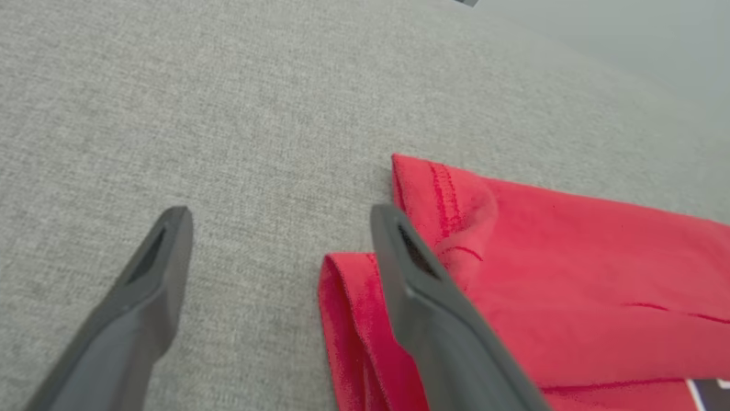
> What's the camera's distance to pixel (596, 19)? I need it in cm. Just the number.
71.8
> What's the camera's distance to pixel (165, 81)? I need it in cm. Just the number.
16.1
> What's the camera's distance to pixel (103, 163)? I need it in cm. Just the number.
13.2
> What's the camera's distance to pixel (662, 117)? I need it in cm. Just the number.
34.6
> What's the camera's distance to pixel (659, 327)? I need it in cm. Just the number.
17.3
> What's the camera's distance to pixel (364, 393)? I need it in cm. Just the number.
12.6
